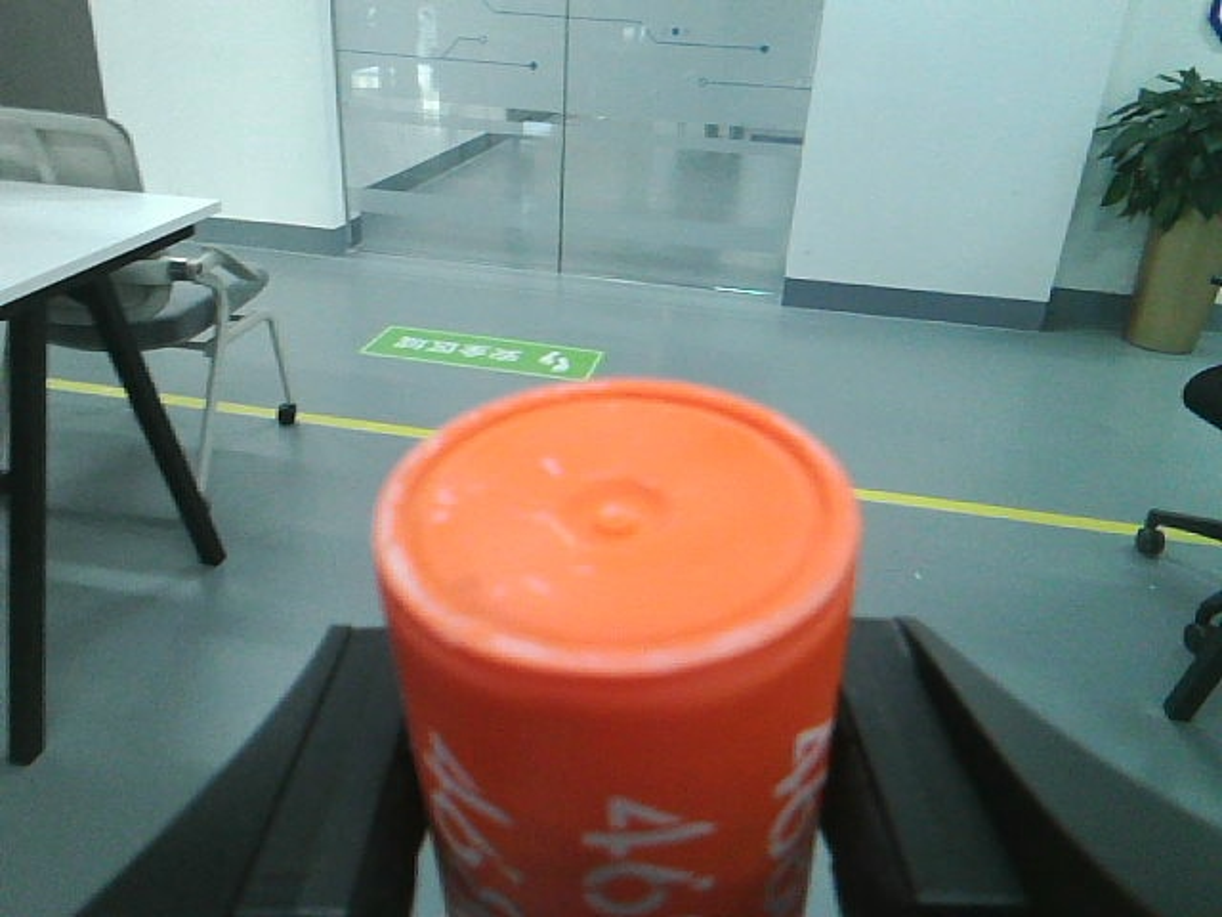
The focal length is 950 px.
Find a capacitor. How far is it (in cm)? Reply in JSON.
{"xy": [615, 554], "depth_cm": 8.1}
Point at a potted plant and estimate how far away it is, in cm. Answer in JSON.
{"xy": [1165, 155], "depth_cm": 312.0}
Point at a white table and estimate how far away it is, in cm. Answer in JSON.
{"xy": [77, 218], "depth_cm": 152.3}
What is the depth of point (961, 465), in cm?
249.7
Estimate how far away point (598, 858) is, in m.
0.079
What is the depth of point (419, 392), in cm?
273.5
